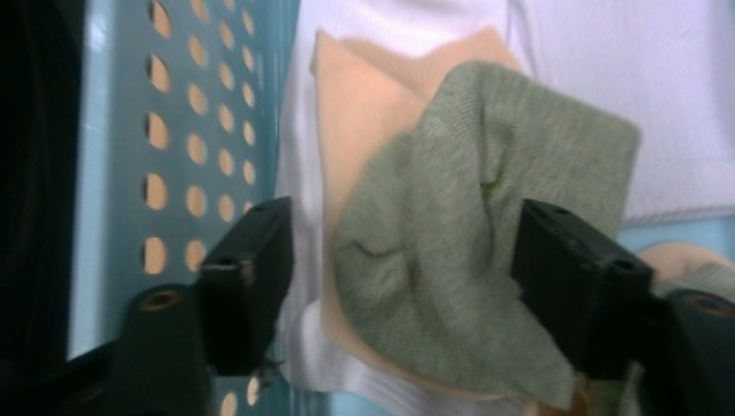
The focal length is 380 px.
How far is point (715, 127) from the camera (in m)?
0.13
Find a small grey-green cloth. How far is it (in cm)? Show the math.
Position in the image: (508, 143)
Edge pixels: (437, 378), (519, 76)
Span in pixels = √((519 - 437)² + (378 - 76)²) = 313 px
Physical span ≈ 8.8 cm
Depth = focal length × physical span / span in pixels = 380 × 8.8 / 313 = 10.7 cm
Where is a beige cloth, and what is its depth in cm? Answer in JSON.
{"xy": [378, 84], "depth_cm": 11.8}
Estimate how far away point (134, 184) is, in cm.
8.3
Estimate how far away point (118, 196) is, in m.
0.08
